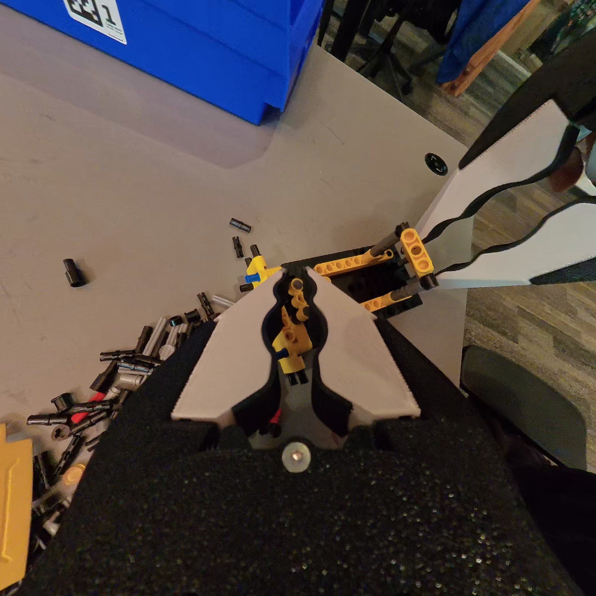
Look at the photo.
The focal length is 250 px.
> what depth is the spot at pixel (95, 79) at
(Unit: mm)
Depth: 197 mm.
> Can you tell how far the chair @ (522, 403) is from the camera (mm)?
It's roughly 339 mm from the lens.
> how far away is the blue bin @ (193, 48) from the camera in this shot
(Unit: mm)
I'd say 187 mm.
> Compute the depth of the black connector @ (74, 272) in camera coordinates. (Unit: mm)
The black connector @ (74, 272) sits about 144 mm away.
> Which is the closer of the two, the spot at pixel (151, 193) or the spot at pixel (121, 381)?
The spot at pixel (121, 381) is closer to the camera.
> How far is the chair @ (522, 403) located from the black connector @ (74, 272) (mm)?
My estimate is 500 mm.
